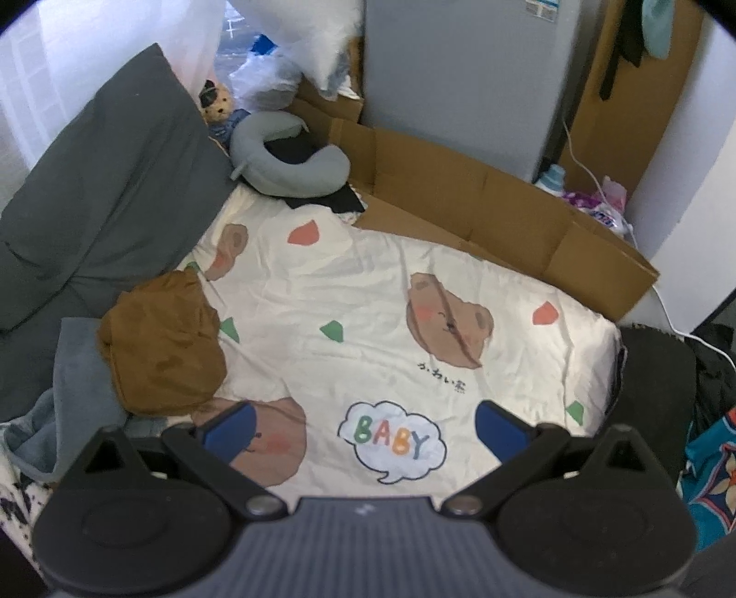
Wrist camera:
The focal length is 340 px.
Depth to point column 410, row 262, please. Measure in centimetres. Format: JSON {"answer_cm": 74.6}
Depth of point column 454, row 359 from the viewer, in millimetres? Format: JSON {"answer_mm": 629}
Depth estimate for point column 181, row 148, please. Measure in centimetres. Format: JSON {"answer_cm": 58.4}
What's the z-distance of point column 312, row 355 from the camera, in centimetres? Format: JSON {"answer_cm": 62.6}
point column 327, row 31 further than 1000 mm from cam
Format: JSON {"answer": false}
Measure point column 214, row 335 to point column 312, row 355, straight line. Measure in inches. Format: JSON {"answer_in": 7.7}
